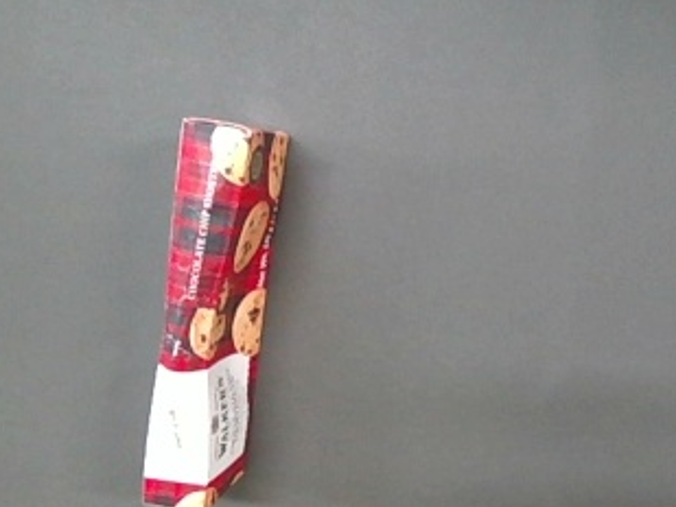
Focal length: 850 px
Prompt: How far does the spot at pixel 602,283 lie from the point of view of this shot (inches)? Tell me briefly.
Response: Close to 21.6 inches.

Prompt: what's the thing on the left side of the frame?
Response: It's a red plaid box of Walkers chocolate chip shortbread.

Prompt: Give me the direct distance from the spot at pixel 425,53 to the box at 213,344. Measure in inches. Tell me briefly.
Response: About 8.8 inches apart.

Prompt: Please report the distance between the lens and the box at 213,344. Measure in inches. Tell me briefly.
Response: Somewhere near 19.9 inches.

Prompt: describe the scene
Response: A single slim package with a plaid pattern and cookie pictures sits on a plain grey surface. It's left of center and slightly tilted, with the rest of the surface empty.

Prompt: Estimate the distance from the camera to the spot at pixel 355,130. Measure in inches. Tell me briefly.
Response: Looks like 21.8 inches.

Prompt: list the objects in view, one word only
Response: Box

